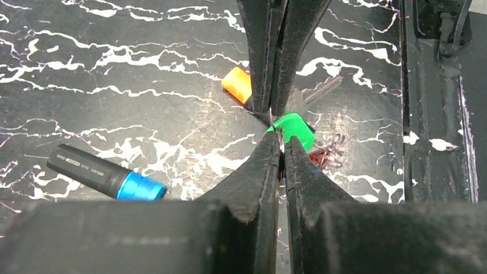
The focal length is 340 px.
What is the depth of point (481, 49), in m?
0.413
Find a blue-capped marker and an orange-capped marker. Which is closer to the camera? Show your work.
Blue-capped marker: pixel (90, 170), depth ≈ 30.0 cm
Orange-capped marker: pixel (236, 81), depth ≈ 34.4 cm
Depths: 30.0 < 34.4
Answer: blue-capped marker
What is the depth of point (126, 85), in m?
0.345
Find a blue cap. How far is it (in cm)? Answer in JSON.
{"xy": [139, 189], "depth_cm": 29.8}
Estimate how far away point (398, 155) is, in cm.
35.3
